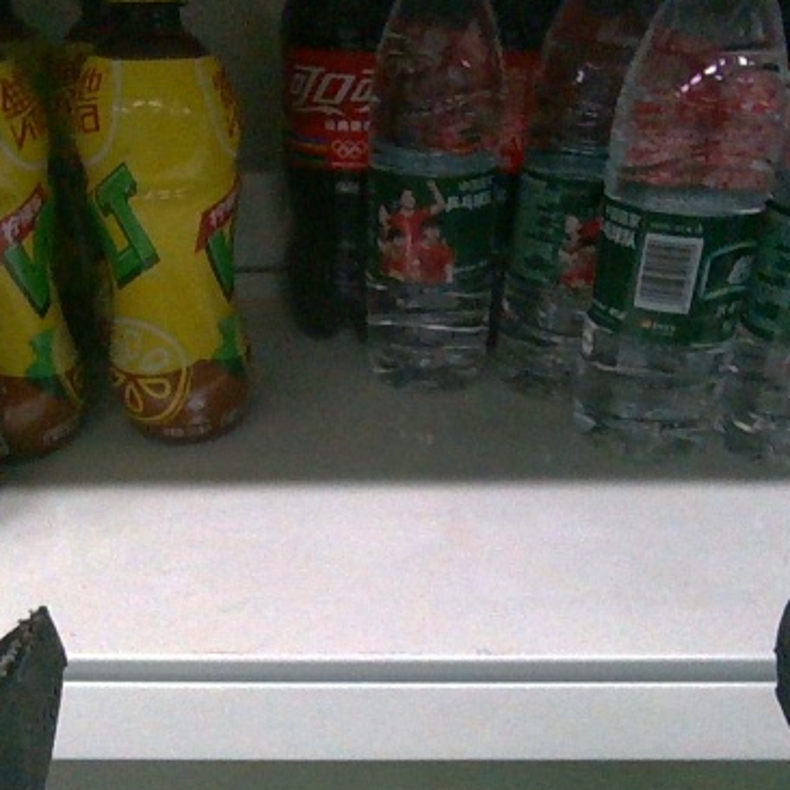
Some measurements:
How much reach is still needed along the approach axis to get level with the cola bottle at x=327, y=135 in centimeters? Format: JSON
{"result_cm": 40.0}

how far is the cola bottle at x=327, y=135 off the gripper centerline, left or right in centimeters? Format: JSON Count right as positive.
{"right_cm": -1.2}

